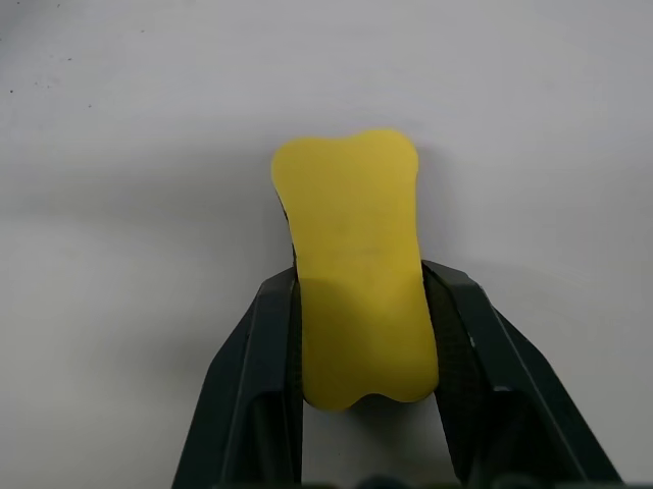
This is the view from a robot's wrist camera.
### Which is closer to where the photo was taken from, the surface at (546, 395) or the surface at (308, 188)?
surface at (546, 395)

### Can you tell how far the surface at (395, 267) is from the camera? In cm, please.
8.7

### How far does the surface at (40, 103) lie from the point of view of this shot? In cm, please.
14.2

